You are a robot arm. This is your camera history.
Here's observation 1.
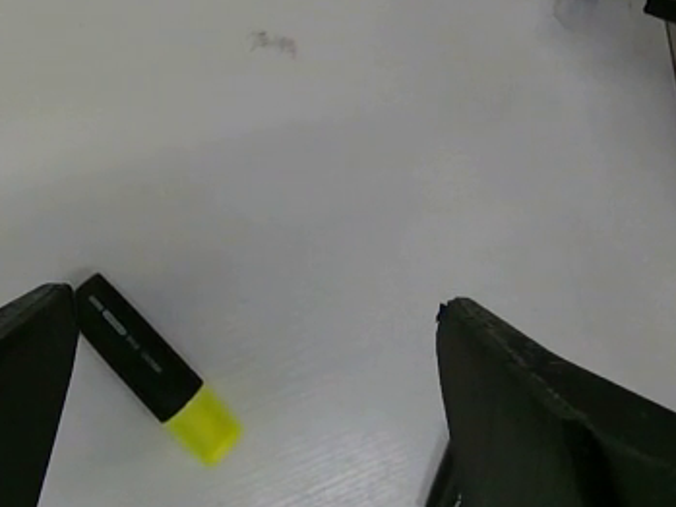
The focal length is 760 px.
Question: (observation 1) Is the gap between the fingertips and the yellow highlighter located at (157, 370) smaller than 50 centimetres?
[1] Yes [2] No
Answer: 1

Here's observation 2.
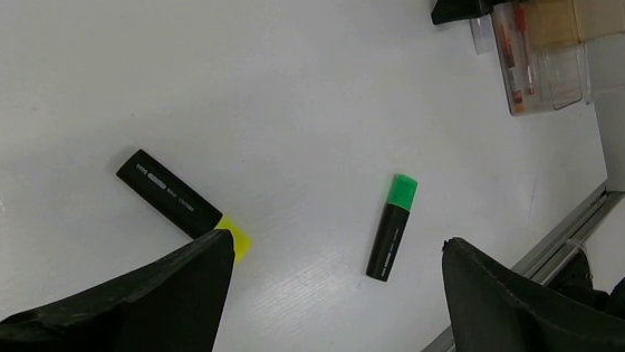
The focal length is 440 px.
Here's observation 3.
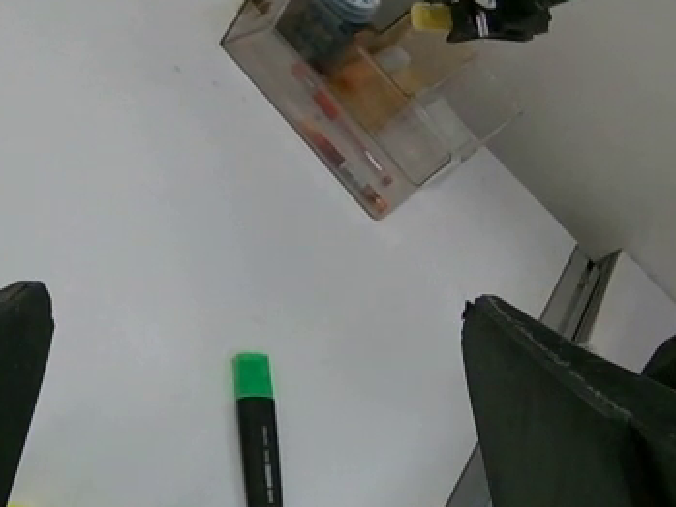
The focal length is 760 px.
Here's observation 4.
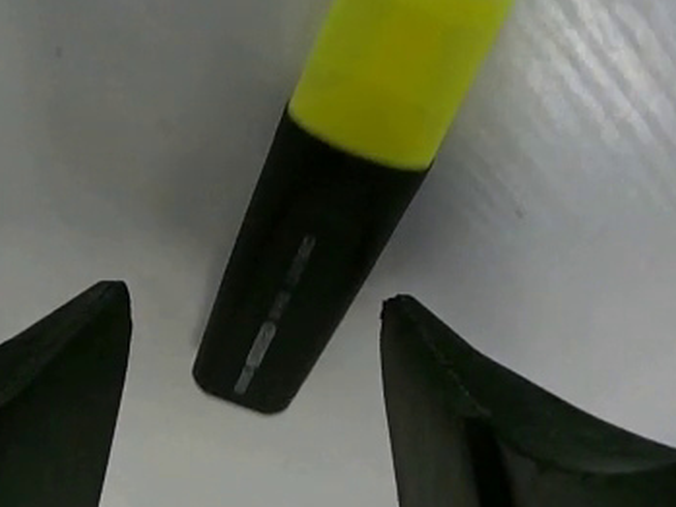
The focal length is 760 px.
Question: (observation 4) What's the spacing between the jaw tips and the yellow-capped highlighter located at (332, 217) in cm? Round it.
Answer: 3 centimetres

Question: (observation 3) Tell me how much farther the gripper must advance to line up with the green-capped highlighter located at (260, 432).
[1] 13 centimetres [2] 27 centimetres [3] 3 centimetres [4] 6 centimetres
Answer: 1

